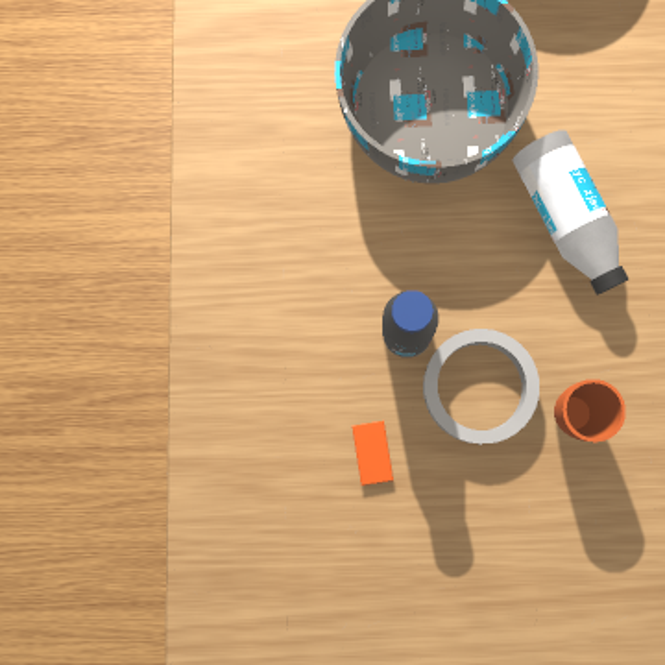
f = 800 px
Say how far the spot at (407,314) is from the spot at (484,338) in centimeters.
approximately 12.3 centimetres
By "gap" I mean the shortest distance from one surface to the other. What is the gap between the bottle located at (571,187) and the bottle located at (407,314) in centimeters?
approximately 12.7 centimetres
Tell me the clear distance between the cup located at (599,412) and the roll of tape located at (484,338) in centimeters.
approximately 1.4 centimetres
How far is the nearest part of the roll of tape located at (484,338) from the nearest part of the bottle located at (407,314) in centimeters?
approximately 0.8 centimetres
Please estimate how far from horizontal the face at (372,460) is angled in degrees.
approximately 0°
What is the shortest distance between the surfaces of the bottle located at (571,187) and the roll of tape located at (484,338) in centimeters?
approximately 7.8 centimetres
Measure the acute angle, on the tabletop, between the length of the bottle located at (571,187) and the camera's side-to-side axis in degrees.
approximately 65°
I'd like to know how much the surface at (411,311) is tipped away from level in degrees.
approximately 0°
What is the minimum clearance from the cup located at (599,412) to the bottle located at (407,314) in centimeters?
approximately 11.5 centimetres
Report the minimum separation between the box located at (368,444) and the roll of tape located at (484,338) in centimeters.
approximately 4.0 centimetres
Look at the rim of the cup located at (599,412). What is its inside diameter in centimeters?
approximately 4.4 centimetres
